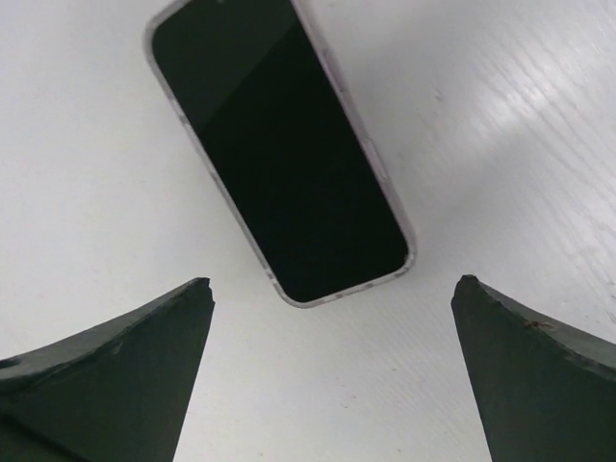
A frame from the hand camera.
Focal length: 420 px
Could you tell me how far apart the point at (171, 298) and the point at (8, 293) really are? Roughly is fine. 243mm
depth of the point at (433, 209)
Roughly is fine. 187mm
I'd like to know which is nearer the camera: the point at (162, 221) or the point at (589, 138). the point at (589, 138)
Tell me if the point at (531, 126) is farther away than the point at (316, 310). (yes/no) no
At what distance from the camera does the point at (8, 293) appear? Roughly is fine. 296mm
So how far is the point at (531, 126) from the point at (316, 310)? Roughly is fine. 136mm
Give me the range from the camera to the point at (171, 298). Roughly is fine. 120mm
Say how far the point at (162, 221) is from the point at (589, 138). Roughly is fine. 211mm
